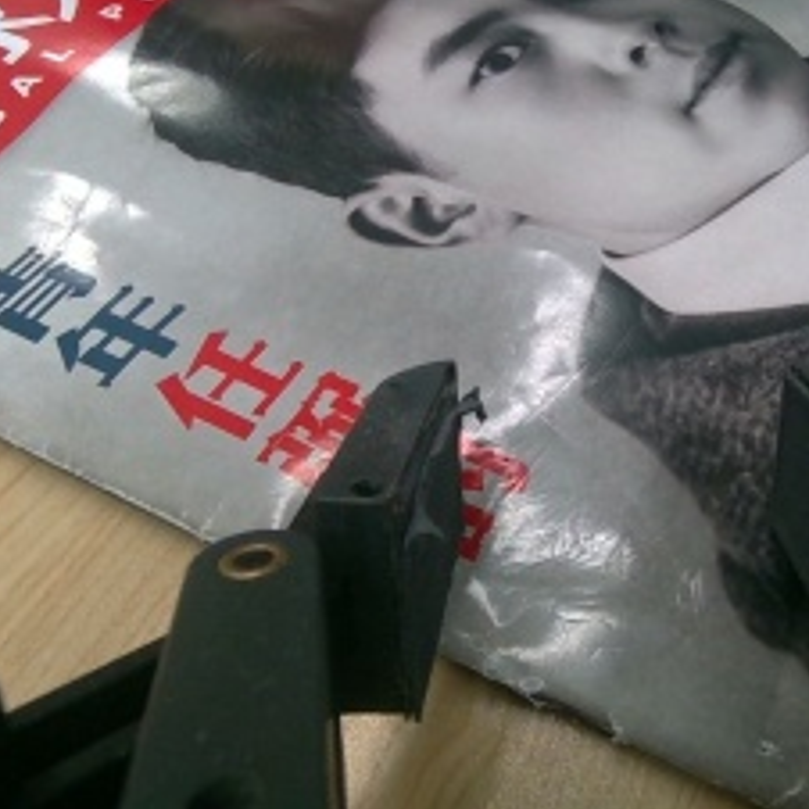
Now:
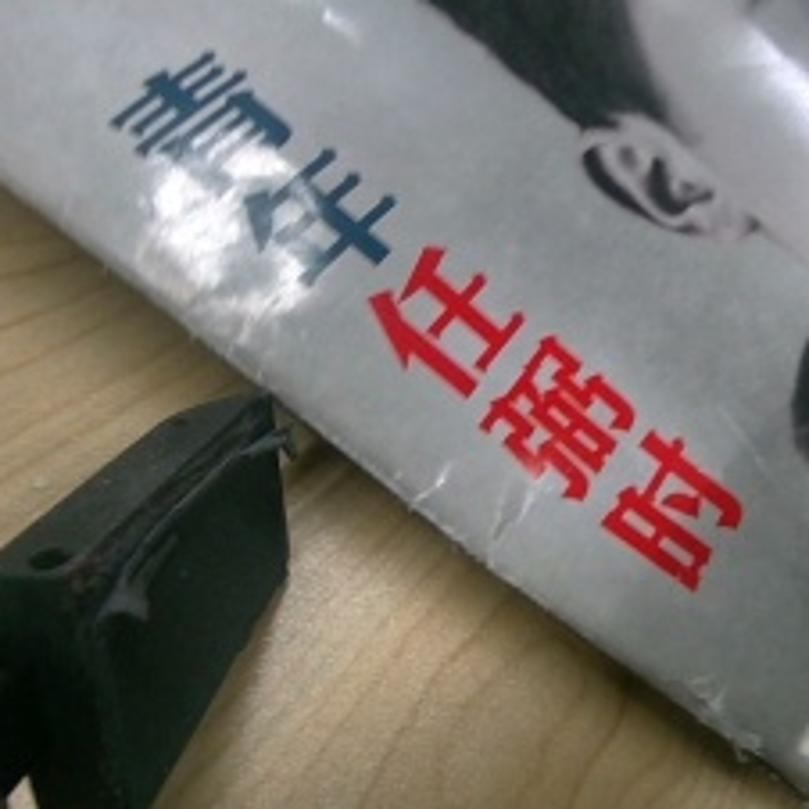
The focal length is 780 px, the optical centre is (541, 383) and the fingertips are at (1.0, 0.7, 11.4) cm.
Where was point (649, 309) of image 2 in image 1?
[422, 319]
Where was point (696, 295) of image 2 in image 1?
[469, 292]
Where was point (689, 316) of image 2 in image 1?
[463, 312]
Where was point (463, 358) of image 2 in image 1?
[242, 410]
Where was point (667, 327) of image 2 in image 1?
[441, 328]
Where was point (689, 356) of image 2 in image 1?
[464, 346]
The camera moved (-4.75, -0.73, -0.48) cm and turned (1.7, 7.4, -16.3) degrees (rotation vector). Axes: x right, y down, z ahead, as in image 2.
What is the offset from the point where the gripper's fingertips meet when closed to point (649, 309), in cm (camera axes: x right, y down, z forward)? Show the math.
Match in image 1: (422, 319)
Lens distortion: small
Without the rotation = (422, 319) rotated by (-1.7, -7.4, 16.3) degrees = (338, 295)
Disparity in x = 338 - 649 = -311 px
Pixels from centre = 338 - 541 = -203 px
Depth = (focal length * move right - pixels from centre * move ahead) / disparity = (780 * (-4.75) - (-203) * (-0.48)) / (-311) = (-3705 - 97.44) / (-311) = -3802.44 / (-311) = 12.2 cm
Right of the camera = (x - centre x) * depth / focal length = (649 - 541) * 12.2 / 780 = 1.7 cm
Down from the camera = (y - centre y) * depth / focal length = (309 - 383) * 12.2 / 780 = -1.2 cm
Offset = (right, down, depth) - fingertips = (1.7, -1.2, 12.2) - (1.0, 0.7, 11.4) = (0.7, -1.9, 0.8) cm
Between the fingers? maybe
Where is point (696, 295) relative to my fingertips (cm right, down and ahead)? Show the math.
Match in image 1: (469, 292)
Lens distortion: small
Without the rotation = (469, 292) rotated by (-1.7, -7.4, 16.3) degrees = (393, 283)
Disparity in x = 393 - 696 = -303 px
Pixels from centre = 393 - 541 = -148 px
Depth = (focal length * move right - pixels from centre * move ahead) / disparity = (780 * (-4.75) - (-148) * (-0.48)) / (-303) = (-3705 - 71.04) / (-303) = -3776.04 / (-303) = 12.5 cm
Right of the camera = (x - centre x) * depth / focal length = (696 - 541) * 12.5 / 780 = 2.5 cm
Down from the camera = (y - centre y) * depth / focal length = (295 - 383) * 12.5 / 780 = -1.4 cm
Offset = (right, down, depth) - fingertips = (2.5, -1.4, 12.5) - (1.0, 0.7, 11.4) = (1.5, -2.1, 1.1) cm
Between the fingers? no
